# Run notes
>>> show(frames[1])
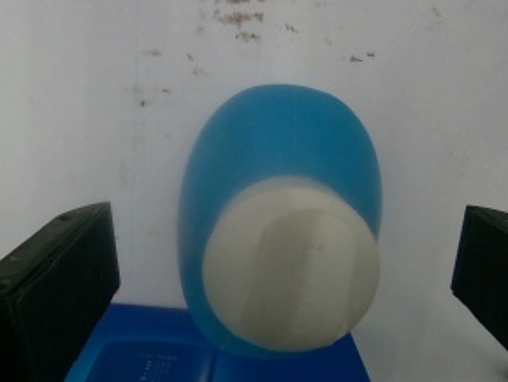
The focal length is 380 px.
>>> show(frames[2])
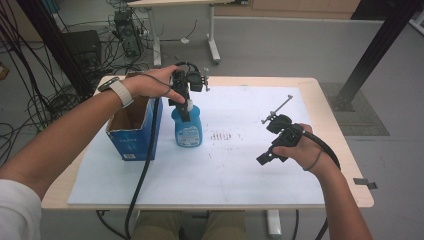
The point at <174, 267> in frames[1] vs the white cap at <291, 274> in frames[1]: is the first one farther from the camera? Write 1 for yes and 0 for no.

1

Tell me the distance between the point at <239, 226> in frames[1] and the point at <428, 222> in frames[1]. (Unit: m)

~0.236 metres

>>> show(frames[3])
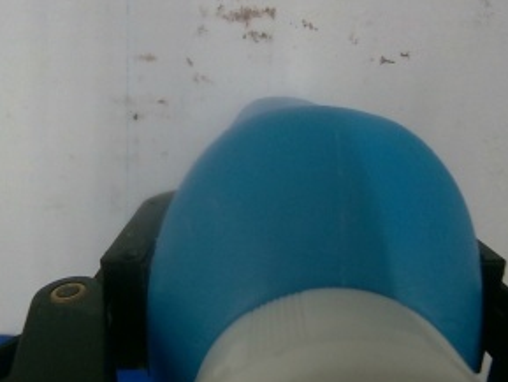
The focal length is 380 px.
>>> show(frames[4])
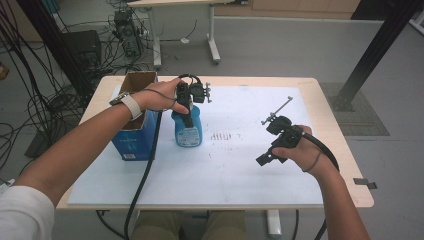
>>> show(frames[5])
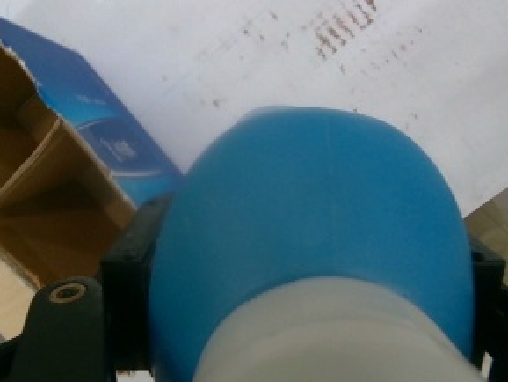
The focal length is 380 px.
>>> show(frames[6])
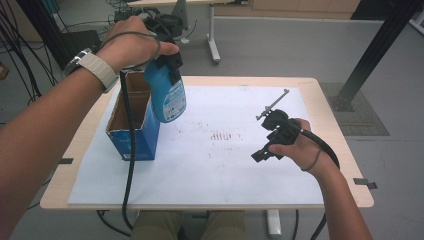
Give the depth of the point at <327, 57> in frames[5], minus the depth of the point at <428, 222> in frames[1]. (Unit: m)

0.119 metres

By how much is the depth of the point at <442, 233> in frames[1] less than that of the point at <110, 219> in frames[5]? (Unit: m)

0.141 metres

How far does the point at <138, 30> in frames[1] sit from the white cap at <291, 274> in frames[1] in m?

~0.220 metres

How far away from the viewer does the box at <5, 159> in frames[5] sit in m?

~0.335 metres

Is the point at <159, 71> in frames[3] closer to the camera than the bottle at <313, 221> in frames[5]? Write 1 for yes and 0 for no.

0

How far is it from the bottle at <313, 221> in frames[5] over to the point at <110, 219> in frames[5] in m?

~0.382 metres

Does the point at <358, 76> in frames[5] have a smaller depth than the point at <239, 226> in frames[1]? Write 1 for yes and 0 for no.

0

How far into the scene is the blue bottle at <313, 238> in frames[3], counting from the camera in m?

~0.068 metres

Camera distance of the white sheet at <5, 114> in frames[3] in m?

~0.210 metres

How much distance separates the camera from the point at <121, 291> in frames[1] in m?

~0.274 metres

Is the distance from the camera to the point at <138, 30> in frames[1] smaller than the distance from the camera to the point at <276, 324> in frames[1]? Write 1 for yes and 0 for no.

0

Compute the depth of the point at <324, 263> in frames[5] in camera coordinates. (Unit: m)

~0.066 metres

